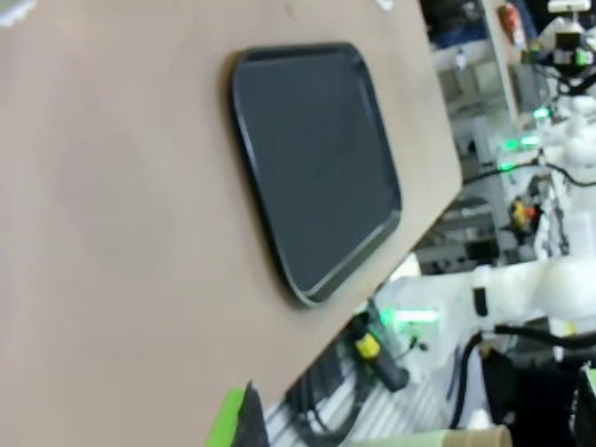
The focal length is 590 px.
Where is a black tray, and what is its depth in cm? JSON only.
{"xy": [305, 106], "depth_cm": 63.9}
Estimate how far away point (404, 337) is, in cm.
106.6
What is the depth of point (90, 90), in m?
0.365
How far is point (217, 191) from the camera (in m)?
0.479
